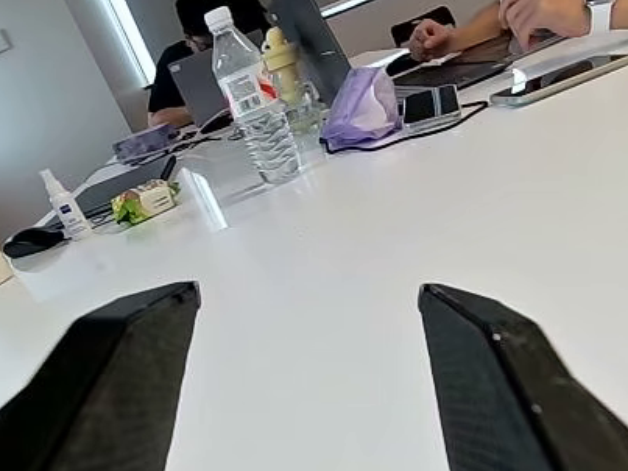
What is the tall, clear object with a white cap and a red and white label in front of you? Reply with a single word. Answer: Bottle
Looking at this photo, is the phone at (568, 80) or the open laptop at (306, 24) farther from where the picture was taken? Tell me briefly. Answer: That would be the open laptop.
Determine the distance from the point at (184, 354) to the open laptop at (306, 24). [m] A rough figure will do. Tell me briefly. Answer: Roughly 0.85 m in a straight line.
What's the depth to the green packet at (145, 200), in m? A rough figure will do. Tell me briefly. Answer: It's about 0.73 m away.
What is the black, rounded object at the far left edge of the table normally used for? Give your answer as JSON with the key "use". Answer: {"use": "moving a computer's pointer and clicking"}
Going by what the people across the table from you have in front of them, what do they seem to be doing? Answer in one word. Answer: Working
Which is at a greater distance from the camera, the small spray bottle at (64, 206) or the point at (173, 311)? Tell me briefly. Answer: My answer is the small spray bottle at (64, 206).
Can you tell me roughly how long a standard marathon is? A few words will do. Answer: About 42 kilometres
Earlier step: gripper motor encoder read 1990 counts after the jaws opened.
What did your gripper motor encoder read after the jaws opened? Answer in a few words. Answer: 1990 counts
